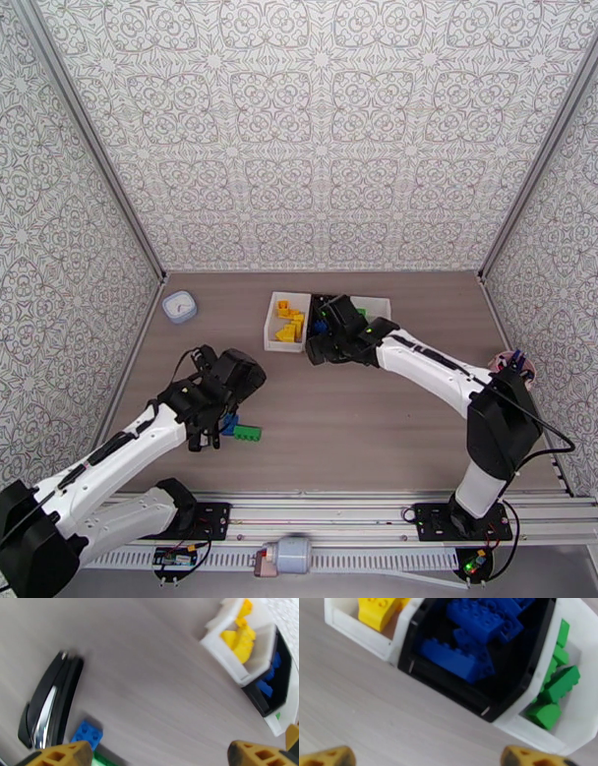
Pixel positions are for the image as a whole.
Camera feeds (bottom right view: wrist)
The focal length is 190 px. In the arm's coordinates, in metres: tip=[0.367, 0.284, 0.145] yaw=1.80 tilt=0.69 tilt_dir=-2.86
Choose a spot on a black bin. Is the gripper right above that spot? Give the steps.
Black bin: pixel (432, 676)
Going straight down, the gripper lands at: (438, 729)
Offset right in the image ≈ -0.006 m
Offset up in the image ≈ 0.058 m
Image right, in the arm's axes = (cos(yaw), sin(yaw)) = (cos(1.80), sin(1.80)) = (-0.227, 0.974)
Image up, in the arm's axes = (-sin(yaw), cos(yaw)) = (-0.974, -0.227)
Move = offset right × image right + offset up × image up = -0.006 × (-0.227, 0.974) + 0.058 × (-0.974, -0.227) = (-0.055, -0.019) m
New position = tip + move = (0.367, 0.284) + (-0.055, -0.019) = (0.312, 0.265) m
Distance to move = √((-0.055)² + (-0.019)²) = 0.058 m
Lined up (within 0.02 m)? 0.058 ≥ 0.02, so no
